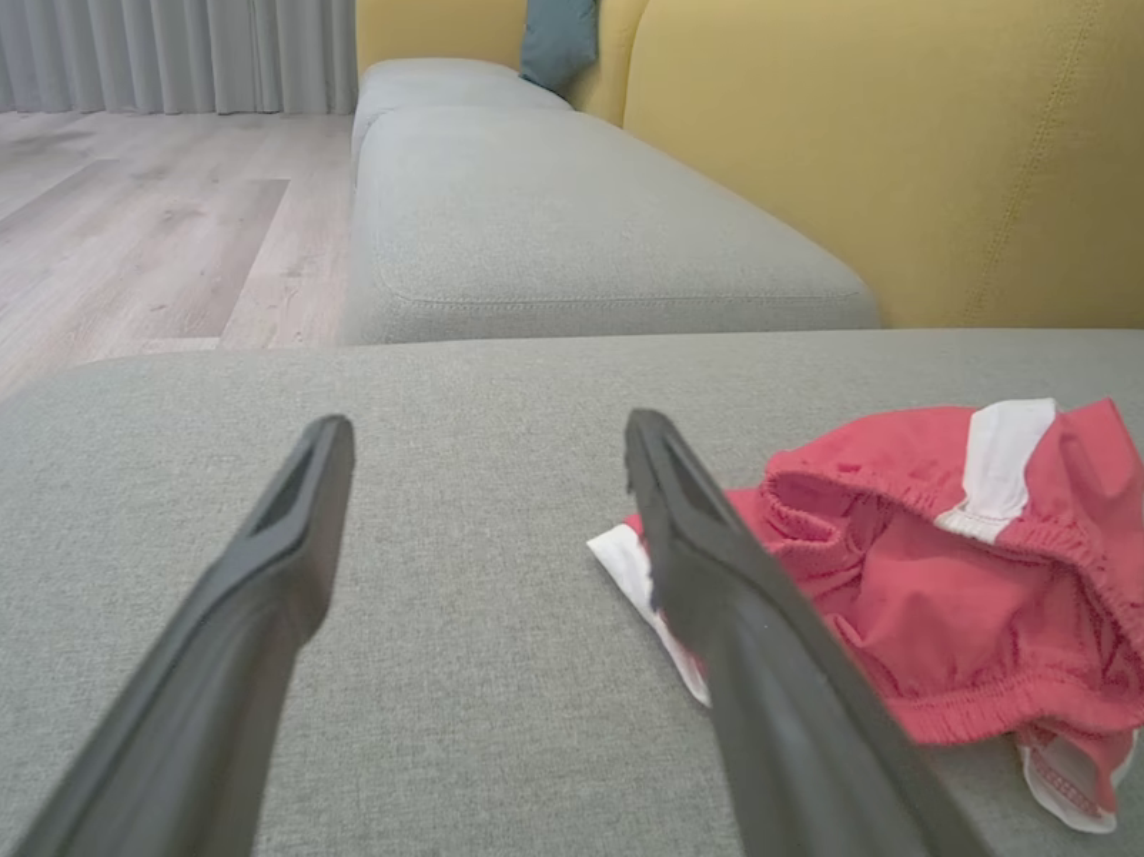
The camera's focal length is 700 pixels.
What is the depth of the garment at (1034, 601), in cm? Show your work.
Actual size ~ 13.7 cm
Endpoints: (890, 412), (1136, 734)
Size in pixels = sqrt((1136 - 890)**2 + (734 - 412)**2) = 405 px
Distance from the camera = focal length * actual size / size in pixels = 700 * 13.7 / 405 = 23.7 cm
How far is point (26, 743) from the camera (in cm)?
22.4
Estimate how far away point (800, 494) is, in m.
0.272
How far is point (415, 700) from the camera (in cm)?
24.0
